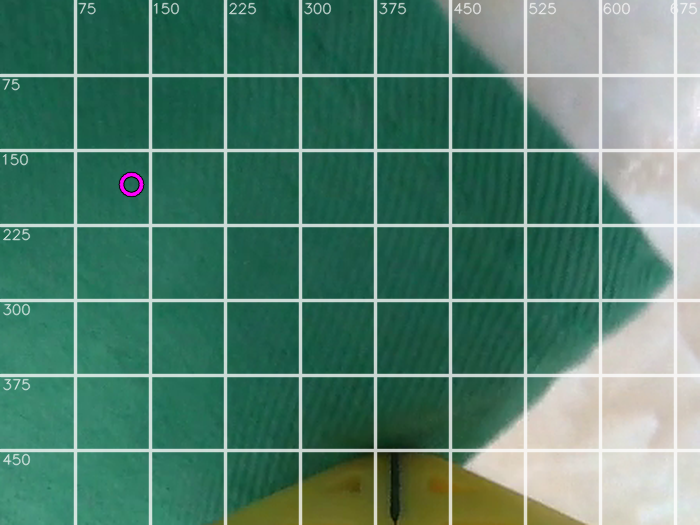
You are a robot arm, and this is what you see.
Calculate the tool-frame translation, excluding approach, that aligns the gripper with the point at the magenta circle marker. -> Along its own axes, the gripper should go toward the point at the magenta circle marker by 3.8 centimetres to the left and 4.4 centimetres up.
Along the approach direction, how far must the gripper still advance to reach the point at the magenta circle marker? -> The remaining forward travel before the fingers are even with the point at the magenta circle marker is 1.4 centimetres.
